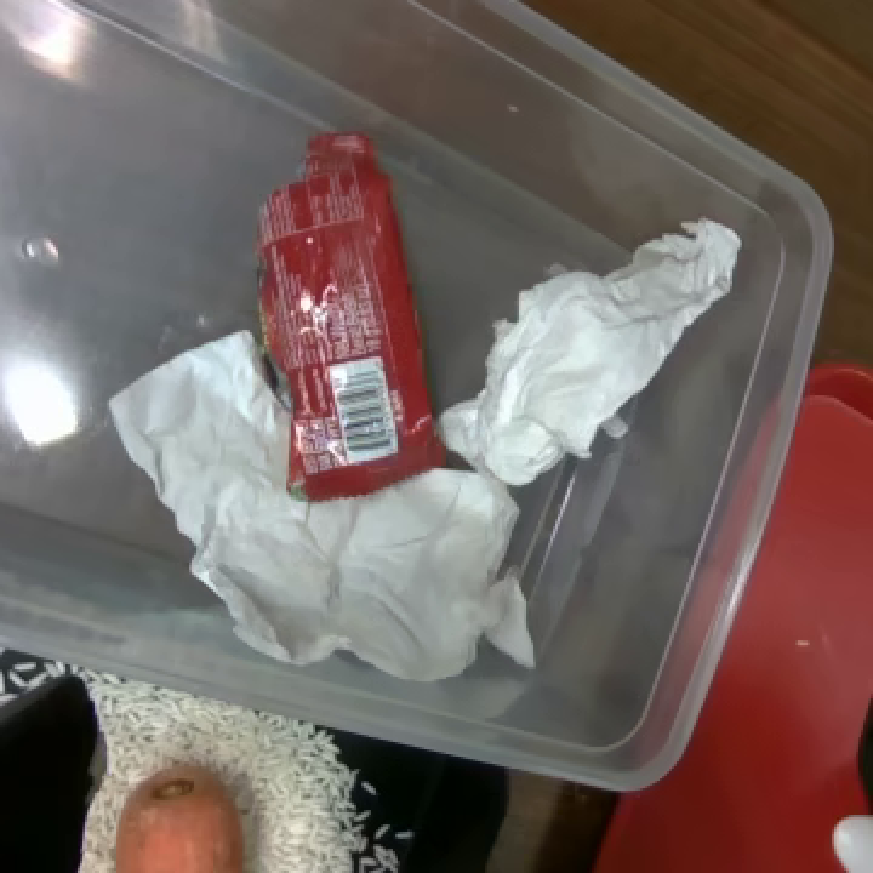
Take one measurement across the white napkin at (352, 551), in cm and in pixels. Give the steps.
Physical span ≈ 16.5 cm
Endpoints: (109, 404), (532, 660)
Span in pixels = √((532 − 109)² + (660 − 404)²) = 494 px
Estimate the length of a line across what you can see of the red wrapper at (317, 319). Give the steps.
Physical span ≈ 4.8 cm
Endpoints: (264, 330), (412, 301)
Span in pixels = √((412 − 264)² + (330 − 301)²) = 151 px
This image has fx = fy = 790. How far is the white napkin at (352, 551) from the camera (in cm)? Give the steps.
Distance = focal length × physical span / span in pixels = 790 × 16.5 / 494 = 26.4 cm
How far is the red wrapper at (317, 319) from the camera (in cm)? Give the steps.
Distance = focal length × physical span / span in pixels = 790 × 4.8 / 151 = 25.1 cm
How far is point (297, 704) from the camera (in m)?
0.188
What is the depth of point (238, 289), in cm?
27.2
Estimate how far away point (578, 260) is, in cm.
31.5
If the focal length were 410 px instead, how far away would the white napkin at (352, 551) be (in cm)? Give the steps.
Distance = focal length × physical span / span in pixels = 410 × 16.5 / 494 = 13.7 cm
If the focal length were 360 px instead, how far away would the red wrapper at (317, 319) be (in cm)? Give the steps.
Distance = focal length × physical span / span in pixels = 360 × 4.8 / 151 = 11.4 cm
